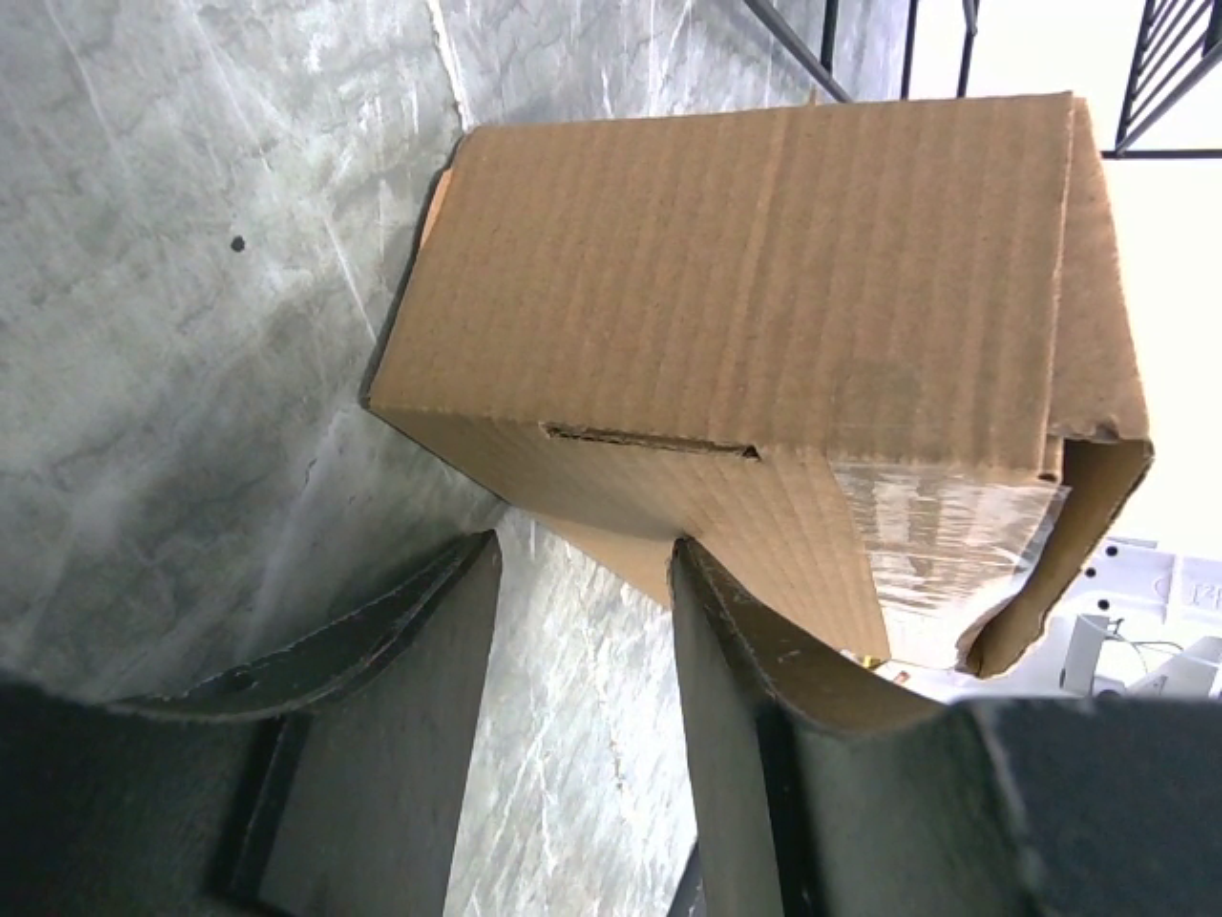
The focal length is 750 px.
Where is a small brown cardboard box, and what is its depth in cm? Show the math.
Pixel: (739, 329)
Endpoints: (375, 412), (1138, 379)
Apparent size = √((1138 − 375)² + (412 − 379)²) = 764 px
Real size ≈ 10.1 cm
Distance = focal length × real size / apparent size = 750 × 10.1 / 764 = 9.9 cm
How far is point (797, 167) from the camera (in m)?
0.105
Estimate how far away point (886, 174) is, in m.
0.101
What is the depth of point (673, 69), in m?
0.197
